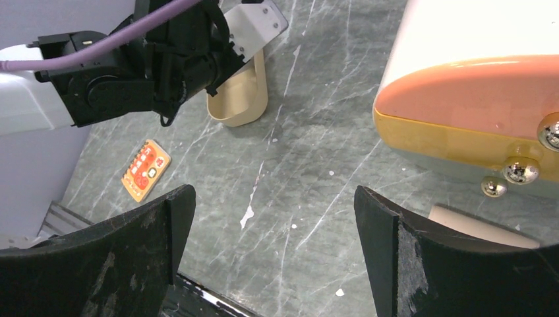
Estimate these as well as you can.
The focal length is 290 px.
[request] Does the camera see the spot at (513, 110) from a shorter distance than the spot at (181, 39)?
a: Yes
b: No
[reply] a
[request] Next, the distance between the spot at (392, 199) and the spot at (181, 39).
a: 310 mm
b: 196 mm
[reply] a
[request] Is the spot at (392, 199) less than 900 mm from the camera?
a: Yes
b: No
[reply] a
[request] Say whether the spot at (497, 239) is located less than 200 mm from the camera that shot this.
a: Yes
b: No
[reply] b
